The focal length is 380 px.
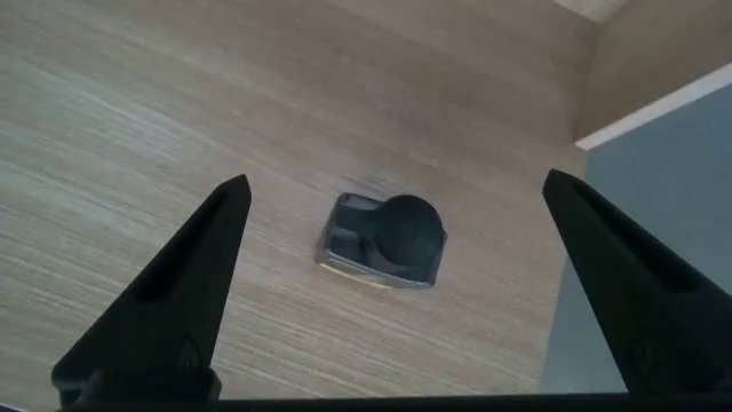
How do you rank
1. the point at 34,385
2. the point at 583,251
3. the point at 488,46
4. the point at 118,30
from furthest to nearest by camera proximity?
the point at 488,46 > the point at 118,30 > the point at 34,385 > the point at 583,251

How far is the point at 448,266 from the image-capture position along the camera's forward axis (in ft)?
1.06

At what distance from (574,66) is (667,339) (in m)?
0.39

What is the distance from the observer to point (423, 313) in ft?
1.02

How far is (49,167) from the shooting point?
26.7 centimetres

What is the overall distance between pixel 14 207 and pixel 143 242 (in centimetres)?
8.7

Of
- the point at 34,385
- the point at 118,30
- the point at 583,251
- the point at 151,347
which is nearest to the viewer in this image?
the point at 151,347

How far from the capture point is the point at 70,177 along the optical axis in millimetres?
268

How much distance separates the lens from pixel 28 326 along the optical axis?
0.24 meters

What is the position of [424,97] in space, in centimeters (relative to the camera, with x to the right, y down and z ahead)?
(5.6, -10.0, 35.5)

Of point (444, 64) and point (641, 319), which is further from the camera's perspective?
point (444, 64)

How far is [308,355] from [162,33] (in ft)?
0.95

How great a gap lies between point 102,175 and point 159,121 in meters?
0.06

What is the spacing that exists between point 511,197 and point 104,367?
34.2 centimetres

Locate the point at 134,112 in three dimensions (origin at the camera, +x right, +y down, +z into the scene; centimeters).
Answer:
(-18.2, -7.1, 29.0)

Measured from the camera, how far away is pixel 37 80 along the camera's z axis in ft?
0.92

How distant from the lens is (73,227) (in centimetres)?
26.1

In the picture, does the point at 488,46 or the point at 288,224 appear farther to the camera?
the point at 488,46

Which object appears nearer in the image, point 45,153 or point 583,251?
point 583,251

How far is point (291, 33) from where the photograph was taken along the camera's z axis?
340 millimetres

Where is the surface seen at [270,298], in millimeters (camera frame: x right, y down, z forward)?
(-73, 73, 283)

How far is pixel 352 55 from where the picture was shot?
1.146ft

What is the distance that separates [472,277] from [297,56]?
25.1cm
